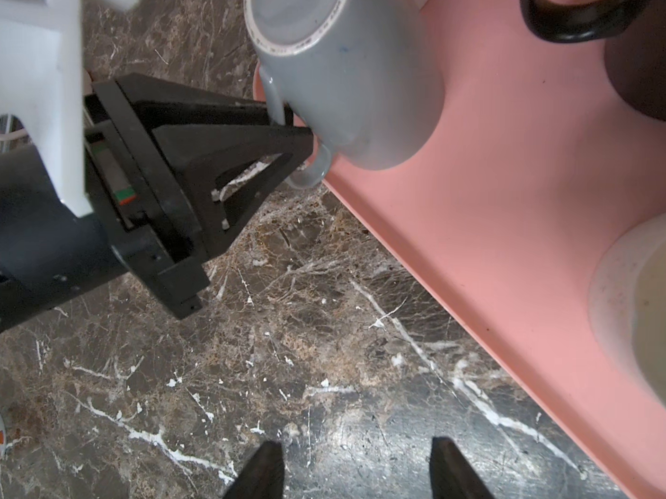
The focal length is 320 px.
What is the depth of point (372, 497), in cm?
22.6
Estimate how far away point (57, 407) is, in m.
0.412
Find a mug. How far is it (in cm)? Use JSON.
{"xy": [346, 77], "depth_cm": 13.7}
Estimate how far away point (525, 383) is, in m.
0.171
